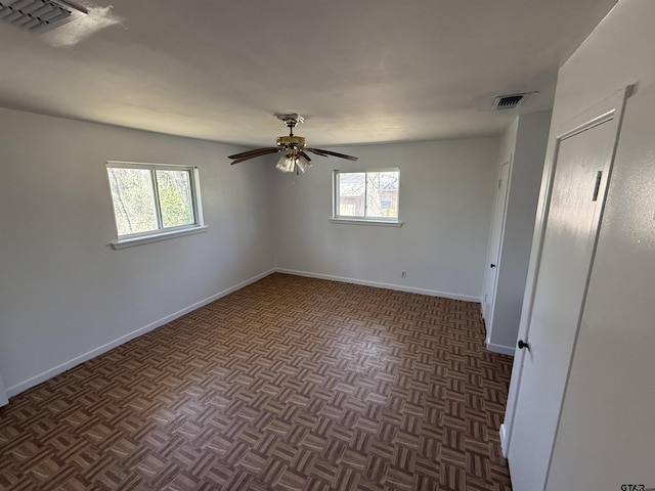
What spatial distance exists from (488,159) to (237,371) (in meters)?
4.03

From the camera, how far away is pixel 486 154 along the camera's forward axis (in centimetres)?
382

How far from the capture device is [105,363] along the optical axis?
291cm

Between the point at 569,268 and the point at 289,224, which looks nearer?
the point at 569,268

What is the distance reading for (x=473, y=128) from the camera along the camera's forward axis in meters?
3.07

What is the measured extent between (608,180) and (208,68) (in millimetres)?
1687

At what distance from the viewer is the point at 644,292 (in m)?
0.68

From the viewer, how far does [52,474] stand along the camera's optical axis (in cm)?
180

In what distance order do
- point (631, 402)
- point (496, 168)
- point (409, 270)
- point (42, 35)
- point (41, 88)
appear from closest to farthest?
point (631, 402) → point (42, 35) → point (41, 88) → point (496, 168) → point (409, 270)

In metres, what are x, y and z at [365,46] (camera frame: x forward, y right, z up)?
(1.18, 0.16, 0.83)

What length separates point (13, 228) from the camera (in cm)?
236

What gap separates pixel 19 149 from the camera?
236 centimetres

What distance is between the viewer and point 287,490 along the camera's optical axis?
5.58 ft

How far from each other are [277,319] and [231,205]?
2033 mm

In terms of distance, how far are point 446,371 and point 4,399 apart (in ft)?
12.6

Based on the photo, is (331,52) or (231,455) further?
(231,455)

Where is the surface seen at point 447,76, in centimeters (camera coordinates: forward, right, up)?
(151, 64, 91)

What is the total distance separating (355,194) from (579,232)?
3.90 meters

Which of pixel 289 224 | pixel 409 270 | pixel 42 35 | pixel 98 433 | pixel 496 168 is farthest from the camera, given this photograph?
pixel 289 224

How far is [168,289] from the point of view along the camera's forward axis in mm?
3715

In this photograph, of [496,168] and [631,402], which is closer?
[631,402]

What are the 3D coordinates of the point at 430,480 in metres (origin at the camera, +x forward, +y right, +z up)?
(1.75, 0.64, -1.45)

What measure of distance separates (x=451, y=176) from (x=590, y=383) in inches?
142
